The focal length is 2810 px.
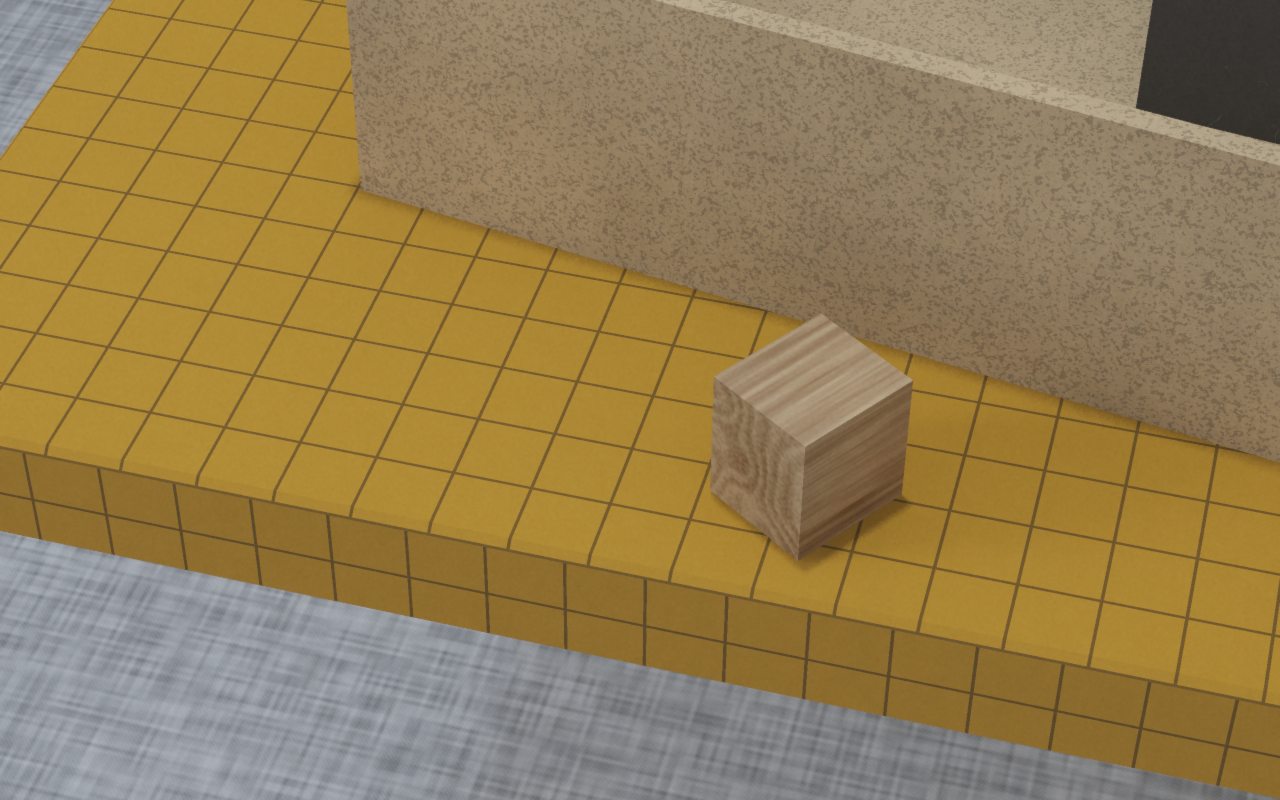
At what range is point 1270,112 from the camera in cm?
66.1

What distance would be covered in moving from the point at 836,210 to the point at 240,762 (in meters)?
1.092

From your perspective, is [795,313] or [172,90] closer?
[795,313]

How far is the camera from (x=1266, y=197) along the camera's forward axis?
0.549 meters

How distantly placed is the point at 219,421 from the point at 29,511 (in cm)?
4.7

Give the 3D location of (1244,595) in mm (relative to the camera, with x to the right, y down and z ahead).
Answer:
(121, 39, 562)

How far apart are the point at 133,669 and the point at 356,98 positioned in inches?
42.96

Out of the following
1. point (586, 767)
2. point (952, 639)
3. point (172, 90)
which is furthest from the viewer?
point (586, 767)

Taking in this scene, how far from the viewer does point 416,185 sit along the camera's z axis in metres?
0.646

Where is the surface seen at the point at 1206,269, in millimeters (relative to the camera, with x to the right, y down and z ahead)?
(114, -26, 566)

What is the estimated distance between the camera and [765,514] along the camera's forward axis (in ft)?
1.869

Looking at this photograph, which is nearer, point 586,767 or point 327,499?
point 327,499

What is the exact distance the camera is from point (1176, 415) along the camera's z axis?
59.4cm

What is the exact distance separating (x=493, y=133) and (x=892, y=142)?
97 mm

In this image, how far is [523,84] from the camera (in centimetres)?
61.3

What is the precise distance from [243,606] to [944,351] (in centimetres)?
115.5

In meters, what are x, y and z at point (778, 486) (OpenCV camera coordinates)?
(0.028, 0.017, 0.561)

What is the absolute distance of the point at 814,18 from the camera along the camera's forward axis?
70.2 centimetres

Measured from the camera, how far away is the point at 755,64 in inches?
22.90

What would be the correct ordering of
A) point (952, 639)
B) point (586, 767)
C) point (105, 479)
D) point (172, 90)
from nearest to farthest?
1. point (952, 639)
2. point (105, 479)
3. point (172, 90)
4. point (586, 767)

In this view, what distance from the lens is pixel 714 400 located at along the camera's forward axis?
565 mm

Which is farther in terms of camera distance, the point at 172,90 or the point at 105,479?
the point at 172,90

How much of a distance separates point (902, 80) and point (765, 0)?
0.477ft
